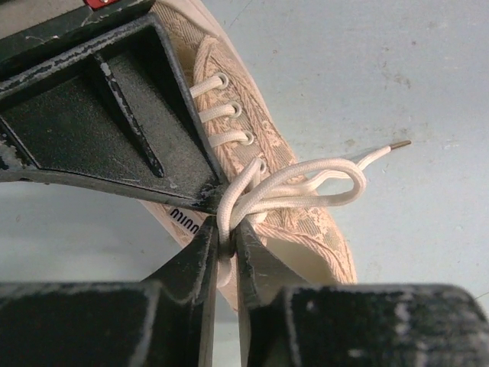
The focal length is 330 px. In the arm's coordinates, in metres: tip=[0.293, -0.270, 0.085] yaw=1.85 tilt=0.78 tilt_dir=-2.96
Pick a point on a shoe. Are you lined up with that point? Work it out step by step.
Shoe: at (294, 225)
Spot straight below the gripper: (218, 197)
Offset right in the picture ≈ 0.033 m
Offset up in the picture ≈ -0.003 m
Picture right, in the arm's axes = (cos(yaw), sin(yaw)) = (cos(1.85), sin(1.85)) = (-0.276, 0.961)
Picture up, in the arm's axes = (-sin(yaw), cos(yaw)) = (-0.961, -0.276)
Move = offset right * picture right + offset up * picture up = 0.033 * (-0.276, 0.961) + (-0.003) * (-0.961, -0.276) = (-0.006, 0.033) m
Target = tip + move = (0.293, -0.270) + (-0.006, 0.033) = (0.287, -0.237) m
Length of the move = sqrt((-0.006)^2 + 0.033^2) = 0.034 m
Lined up (within 0.02 m)? 0.034 >= 0.02, so no
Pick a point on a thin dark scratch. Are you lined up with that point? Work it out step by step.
Thin dark scratch: at (238, 17)
Spot straight below the gripper: (218, 197)
Offset right in the picture ≈ 0.014 m
Offset up in the picture ≈ 0.119 m
Picture right, in the arm's axes = (cos(yaw), sin(yaw)) = (cos(1.85), sin(1.85)) = (-0.276, 0.961)
Picture up, in the arm's axes = (-sin(yaw), cos(yaw)) = (-0.961, -0.276)
Move = offset right * picture right + offset up * picture up = 0.014 * (-0.276, 0.961) + 0.119 * (-0.961, -0.276) = (-0.118, -0.019) m
Target = tip + move = (0.293, -0.270) + (-0.118, -0.019) = (0.175, -0.289) m
Length of the move = sqrt((-0.118)^2 + (-0.019)^2) = 0.120 m
Lined up (within 0.02 m)? 0.120 >= 0.02, so no
